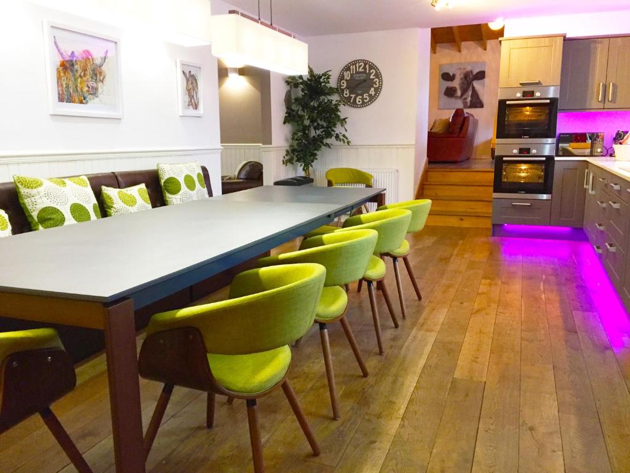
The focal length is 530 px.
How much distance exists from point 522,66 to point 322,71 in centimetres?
271

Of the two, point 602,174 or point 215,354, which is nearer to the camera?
point 215,354

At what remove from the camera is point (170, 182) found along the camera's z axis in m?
4.37

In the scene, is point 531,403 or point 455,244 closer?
point 531,403

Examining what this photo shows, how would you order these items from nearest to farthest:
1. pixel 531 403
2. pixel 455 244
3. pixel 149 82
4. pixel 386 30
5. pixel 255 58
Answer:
pixel 531 403, pixel 255 58, pixel 149 82, pixel 455 244, pixel 386 30

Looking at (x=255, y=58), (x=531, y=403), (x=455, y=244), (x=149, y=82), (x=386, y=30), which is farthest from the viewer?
(x=386, y=30)

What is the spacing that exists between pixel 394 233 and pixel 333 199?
80cm

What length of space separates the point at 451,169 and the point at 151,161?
15.9 ft

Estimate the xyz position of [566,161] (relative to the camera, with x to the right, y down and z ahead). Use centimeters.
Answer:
(273, -82, 571)

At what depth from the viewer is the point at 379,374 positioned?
263 centimetres

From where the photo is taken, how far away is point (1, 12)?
332 centimetres

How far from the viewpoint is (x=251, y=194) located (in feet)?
12.7

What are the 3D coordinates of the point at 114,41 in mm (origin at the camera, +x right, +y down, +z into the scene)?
(-1594, -1545, 4188)

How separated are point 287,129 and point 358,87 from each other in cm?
112

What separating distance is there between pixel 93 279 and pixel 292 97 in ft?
19.5

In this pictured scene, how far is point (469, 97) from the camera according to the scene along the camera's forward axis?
11711 millimetres

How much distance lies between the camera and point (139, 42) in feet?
14.7

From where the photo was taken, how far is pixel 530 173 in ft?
19.2

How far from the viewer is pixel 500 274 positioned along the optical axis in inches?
178

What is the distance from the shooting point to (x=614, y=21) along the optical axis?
19.3 ft

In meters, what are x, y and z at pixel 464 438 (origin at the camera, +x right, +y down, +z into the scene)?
(0.58, 0.79, 2.06)

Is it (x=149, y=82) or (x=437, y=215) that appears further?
(x=437, y=215)

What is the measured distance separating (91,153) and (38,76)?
2.17ft
